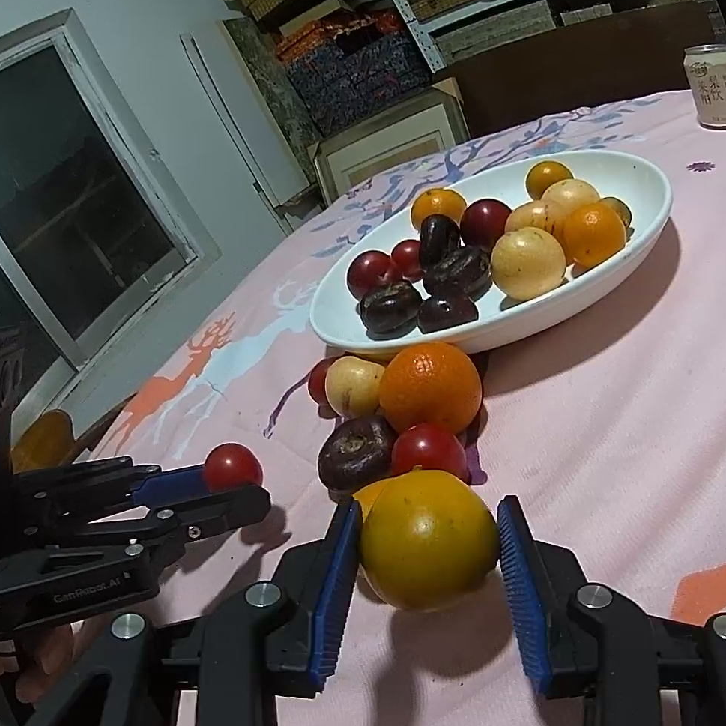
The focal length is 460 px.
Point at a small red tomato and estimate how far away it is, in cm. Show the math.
Position in the image: (429, 448)
Endpoints: (393, 447), (464, 453)
Apparent span = sqrt((464 - 393)^2 + (453 - 447)^2) = 71 px
True span ≈ 2.8 cm
Distance = focal length * true span / apparent span = 460 * 2.8 / 71 = 18.1 cm
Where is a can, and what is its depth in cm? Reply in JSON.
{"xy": [712, 69], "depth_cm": 31.2}
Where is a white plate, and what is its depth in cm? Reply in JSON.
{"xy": [616, 174], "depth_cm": 29.1}
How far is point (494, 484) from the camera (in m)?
0.178
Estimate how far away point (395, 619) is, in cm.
14.8
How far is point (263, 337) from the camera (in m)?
0.396
